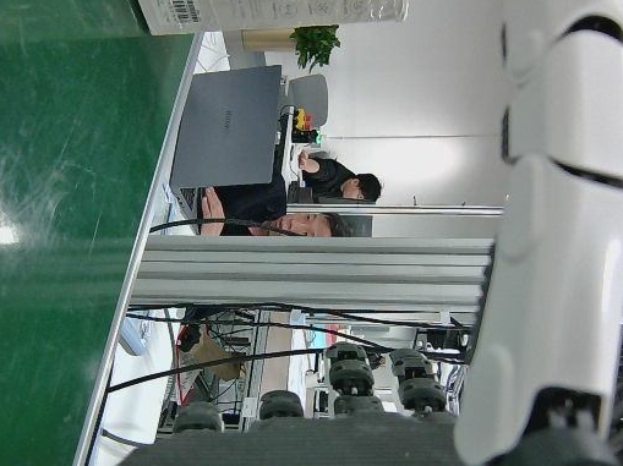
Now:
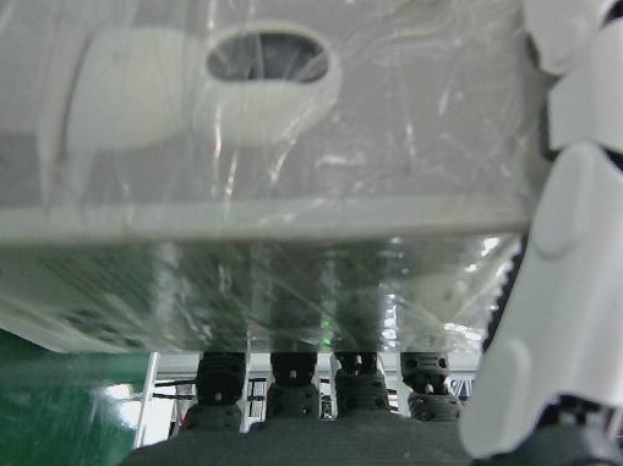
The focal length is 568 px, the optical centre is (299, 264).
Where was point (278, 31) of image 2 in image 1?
out of view
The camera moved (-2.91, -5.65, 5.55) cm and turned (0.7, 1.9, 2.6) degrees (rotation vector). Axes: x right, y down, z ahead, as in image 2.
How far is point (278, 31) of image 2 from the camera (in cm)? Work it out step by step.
Match in image 1: out of view, so can't triangulate
Depth ≈ 17.3 cm
